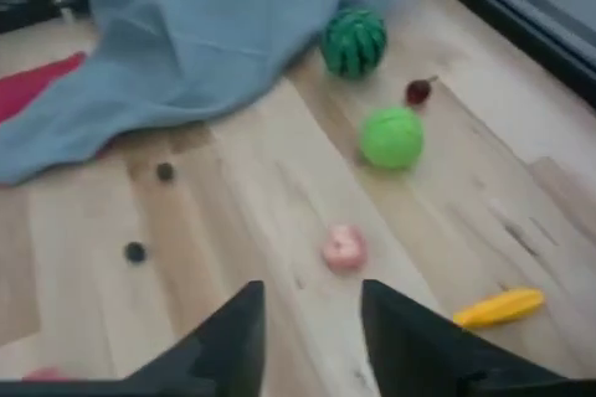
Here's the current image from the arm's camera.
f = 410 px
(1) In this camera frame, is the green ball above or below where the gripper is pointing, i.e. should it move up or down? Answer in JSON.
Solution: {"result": "up"}
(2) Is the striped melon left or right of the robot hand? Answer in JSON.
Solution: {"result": "right"}
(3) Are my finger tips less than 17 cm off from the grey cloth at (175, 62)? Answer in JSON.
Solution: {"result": false}
